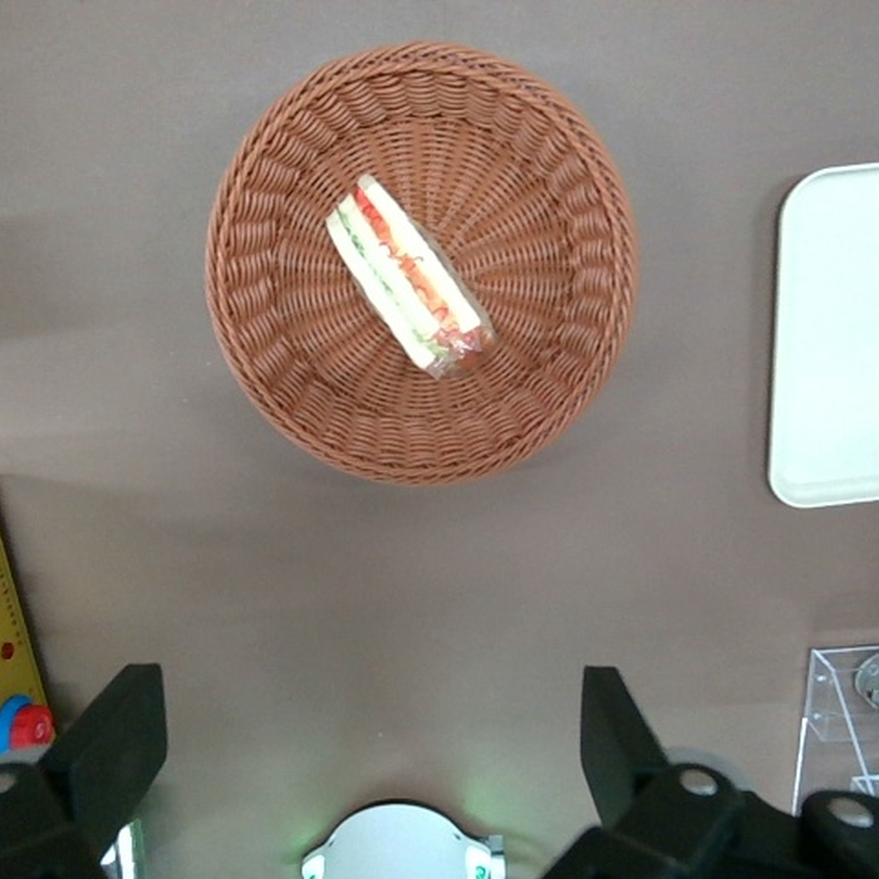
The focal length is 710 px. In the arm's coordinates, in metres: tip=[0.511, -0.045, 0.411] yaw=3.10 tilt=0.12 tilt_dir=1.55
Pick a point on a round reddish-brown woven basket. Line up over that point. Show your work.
Round reddish-brown woven basket: at (477, 147)
Where the gripper would land: (410, 369)
Offset right in the image ≈ 0.050 m
Offset up in the image ≈ 0.157 m
Image right, in the arm's axes = (cos(yaw), sin(yaw)) = (cos(3.10), sin(3.10)) = (-0.999, 0.042)
Image up, in the arm's axes = (-sin(yaw), cos(yaw)) = (-0.042, -0.999)
Move = offset right * image right + offset up * image up = 0.050 * (-0.999, 0.042) + 0.157 * (-0.042, -0.999) = (-0.057, -0.155) m
New position = tip + move = (0.511, -0.045) + (-0.057, -0.155) = (0.454, -0.200) m
Distance to move = sqrt((-0.057)^2 + (-0.155)^2) = 0.165 m
Lined up before moving (within 0.02 m)? 0.165 >= 0.02, so no
